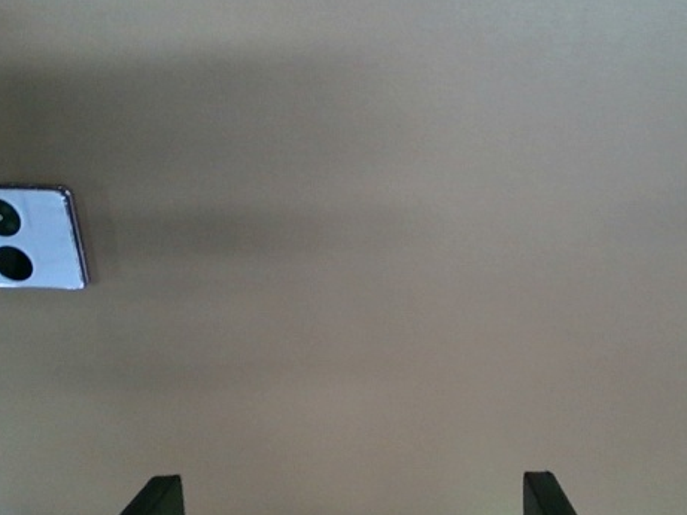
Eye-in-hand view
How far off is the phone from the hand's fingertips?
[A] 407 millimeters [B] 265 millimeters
[A] 407 millimeters
